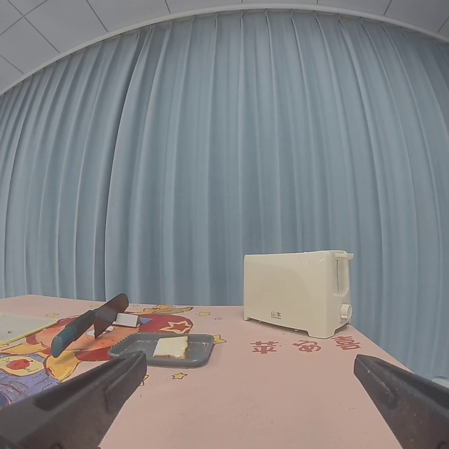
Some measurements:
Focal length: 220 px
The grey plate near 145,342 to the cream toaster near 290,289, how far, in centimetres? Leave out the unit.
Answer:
29.0
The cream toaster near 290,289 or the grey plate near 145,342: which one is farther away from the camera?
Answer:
cream toaster
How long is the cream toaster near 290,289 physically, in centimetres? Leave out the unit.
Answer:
23.8
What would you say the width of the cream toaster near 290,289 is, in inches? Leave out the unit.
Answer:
5.9
